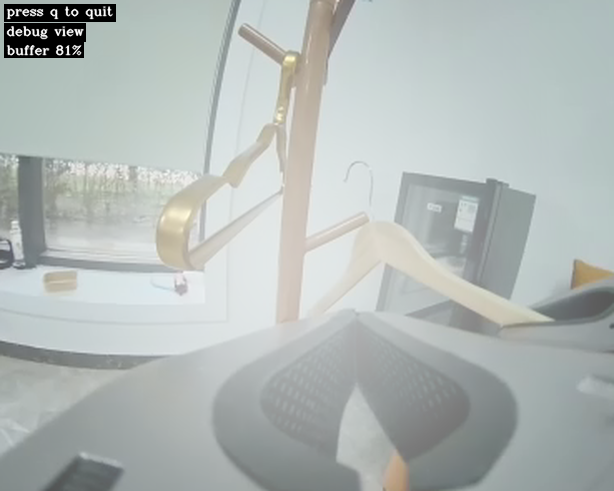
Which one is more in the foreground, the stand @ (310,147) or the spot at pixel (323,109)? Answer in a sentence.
Of the spot at pixel (323,109) and the stand @ (310,147), the one nearer the lens is the stand @ (310,147).

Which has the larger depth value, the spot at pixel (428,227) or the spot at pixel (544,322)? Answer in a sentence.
Of the spot at pixel (428,227) and the spot at pixel (544,322), the one with the larger depth is the spot at pixel (428,227).

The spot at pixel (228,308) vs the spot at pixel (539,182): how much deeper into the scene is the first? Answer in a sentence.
The camera's distance to the spot at pixel (228,308) is greater than its distance to the spot at pixel (539,182) by 18.3 in.

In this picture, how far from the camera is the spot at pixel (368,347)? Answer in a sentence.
The spot at pixel (368,347) lies at roughly 4.1 in from the camera.

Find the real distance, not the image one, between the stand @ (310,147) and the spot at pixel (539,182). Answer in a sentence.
The distance of the stand @ (310,147) from the spot at pixel (539,182) is about 39.1 in.

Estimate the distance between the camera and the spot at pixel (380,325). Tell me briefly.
The spot at pixel (380,325) sits 4.0 in from the camera.

